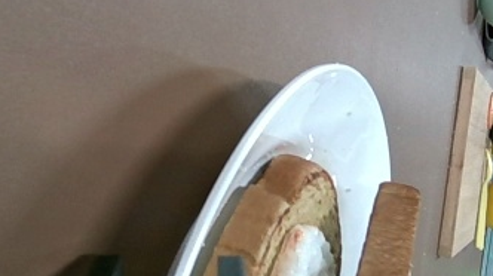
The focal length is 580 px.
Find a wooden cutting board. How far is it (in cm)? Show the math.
Location: (475, 94)
Endpoints: (456, 254), (480, 73)
Size in pixels = sqrt((480 - 456)^2 + (254 - 73)^2) = 183 px
True size ≈ 23.8 cm
Depth = focal length * true size / size in pixels = 580 * 23.8 / 183 = 75.4 cm
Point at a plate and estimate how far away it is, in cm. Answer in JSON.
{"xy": [324, 117], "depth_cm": 24.0}
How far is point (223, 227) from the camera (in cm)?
19.8
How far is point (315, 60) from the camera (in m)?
0.289
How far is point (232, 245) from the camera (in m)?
0.192
